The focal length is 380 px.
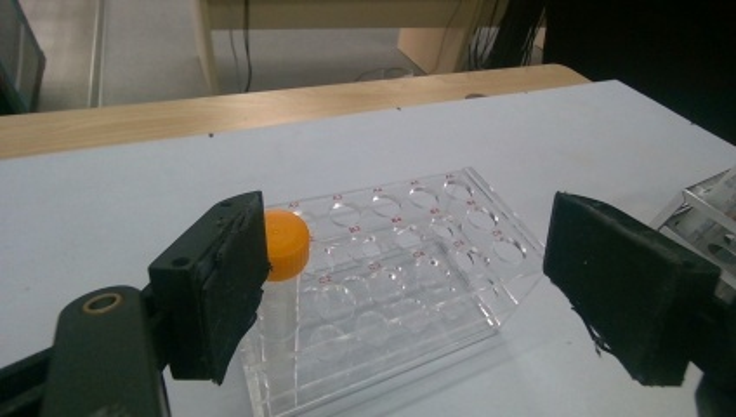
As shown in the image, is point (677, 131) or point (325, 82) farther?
point (325, 82)

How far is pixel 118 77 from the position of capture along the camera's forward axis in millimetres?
1730

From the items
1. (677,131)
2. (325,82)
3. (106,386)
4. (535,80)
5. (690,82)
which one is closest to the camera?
(106,386)

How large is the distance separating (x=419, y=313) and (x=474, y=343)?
0.247 feet

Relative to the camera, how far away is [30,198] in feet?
0.861

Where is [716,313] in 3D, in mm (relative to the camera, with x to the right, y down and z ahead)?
(58, 17, 62)

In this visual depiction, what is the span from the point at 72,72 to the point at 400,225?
212.3 centimetres

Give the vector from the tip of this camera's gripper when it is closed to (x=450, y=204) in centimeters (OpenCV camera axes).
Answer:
(3.7, -0.5, 10.2)

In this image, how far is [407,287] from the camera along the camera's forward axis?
171 millimetres

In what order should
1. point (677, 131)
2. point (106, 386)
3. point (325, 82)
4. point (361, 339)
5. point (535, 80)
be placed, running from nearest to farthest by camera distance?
1. point (106, 386)
2. point (361, 339)
3. point (677, 131)
4. point (535, 80)
5. point (325, 82)

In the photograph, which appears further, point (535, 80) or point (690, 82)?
point (690, 82)

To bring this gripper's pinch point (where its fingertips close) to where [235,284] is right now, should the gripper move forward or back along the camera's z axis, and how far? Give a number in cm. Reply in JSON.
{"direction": "back", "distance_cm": 3.7}

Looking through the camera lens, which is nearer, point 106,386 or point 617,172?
point 106,386

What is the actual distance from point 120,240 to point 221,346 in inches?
8.89

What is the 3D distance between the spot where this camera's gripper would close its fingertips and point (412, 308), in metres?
0.072

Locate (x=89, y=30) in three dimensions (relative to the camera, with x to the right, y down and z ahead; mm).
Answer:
(-1507, -965, 2023)

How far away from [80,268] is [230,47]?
1.546m

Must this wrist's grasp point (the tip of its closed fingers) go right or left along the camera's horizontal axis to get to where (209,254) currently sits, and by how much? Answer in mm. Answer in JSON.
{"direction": "left", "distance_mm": 38}

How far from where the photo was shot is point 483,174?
359mm

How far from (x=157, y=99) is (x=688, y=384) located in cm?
188.9

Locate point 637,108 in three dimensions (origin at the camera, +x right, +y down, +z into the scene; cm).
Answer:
(37.2, -13.8, 51.5)

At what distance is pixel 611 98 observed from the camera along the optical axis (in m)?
0.529

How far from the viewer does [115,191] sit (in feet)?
0.911

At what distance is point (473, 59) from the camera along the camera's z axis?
185.3 cm

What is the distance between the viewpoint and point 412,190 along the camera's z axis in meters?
0.218

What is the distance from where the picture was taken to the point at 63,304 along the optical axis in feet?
0.698

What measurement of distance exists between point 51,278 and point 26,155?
0.165 meters
